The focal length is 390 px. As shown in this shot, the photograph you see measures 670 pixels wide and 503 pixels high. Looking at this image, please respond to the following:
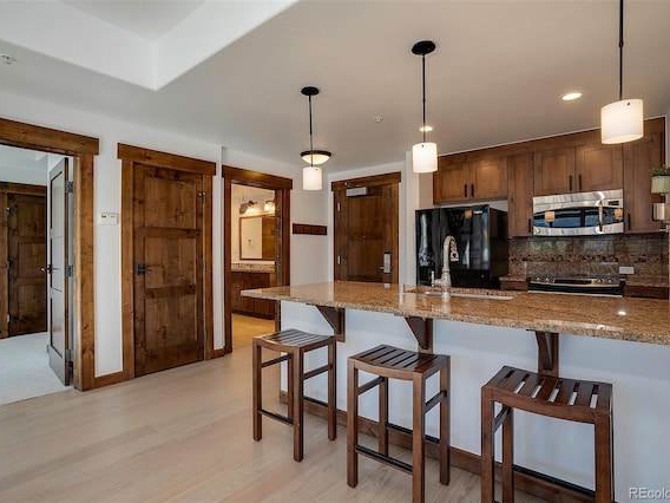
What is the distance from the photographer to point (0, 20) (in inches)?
83.6

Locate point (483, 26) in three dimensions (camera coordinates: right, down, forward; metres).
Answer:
(0.76, -1.15, 2.02)

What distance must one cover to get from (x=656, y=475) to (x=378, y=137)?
10.6 feet

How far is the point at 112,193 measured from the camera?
11.2 feet

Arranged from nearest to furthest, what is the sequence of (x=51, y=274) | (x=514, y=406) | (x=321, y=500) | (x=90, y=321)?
(x=514, y=406) < (x=321, y=500) < (x=90, y=321) < (x=51, y=274)

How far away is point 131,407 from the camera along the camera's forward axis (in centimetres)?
289

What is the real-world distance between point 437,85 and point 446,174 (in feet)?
6.42

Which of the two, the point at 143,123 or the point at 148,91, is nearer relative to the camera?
the point at 148,91

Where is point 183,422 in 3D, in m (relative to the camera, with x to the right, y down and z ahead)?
(-1.04, 1.16, 2.65)

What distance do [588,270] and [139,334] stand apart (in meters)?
4.43

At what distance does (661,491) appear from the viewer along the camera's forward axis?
63.6 inches

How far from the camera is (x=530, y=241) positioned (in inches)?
171

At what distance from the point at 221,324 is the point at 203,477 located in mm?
2335

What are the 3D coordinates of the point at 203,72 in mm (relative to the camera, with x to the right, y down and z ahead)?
(-853, -1157, 2520)

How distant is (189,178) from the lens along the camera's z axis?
398 cm

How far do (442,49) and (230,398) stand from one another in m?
2.85

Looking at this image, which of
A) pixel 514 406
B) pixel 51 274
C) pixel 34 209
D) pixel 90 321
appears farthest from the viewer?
pixel 34 209

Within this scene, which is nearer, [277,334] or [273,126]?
[277,334]

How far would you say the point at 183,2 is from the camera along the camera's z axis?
2364 millimetres

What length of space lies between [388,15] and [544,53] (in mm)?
1021

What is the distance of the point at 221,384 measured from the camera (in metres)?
3.39

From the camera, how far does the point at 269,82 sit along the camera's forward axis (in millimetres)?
2645

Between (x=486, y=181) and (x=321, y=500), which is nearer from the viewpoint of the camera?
(x=321, y=500)
